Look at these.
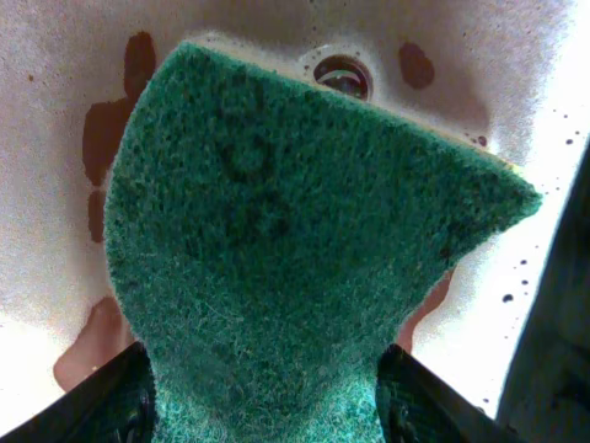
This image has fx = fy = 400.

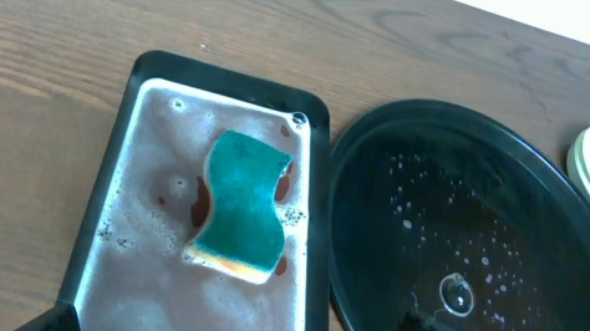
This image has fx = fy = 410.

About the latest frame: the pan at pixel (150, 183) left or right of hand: Left.
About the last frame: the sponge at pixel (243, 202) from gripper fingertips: 0.238 m.
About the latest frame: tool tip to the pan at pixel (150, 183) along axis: 0.236 m.
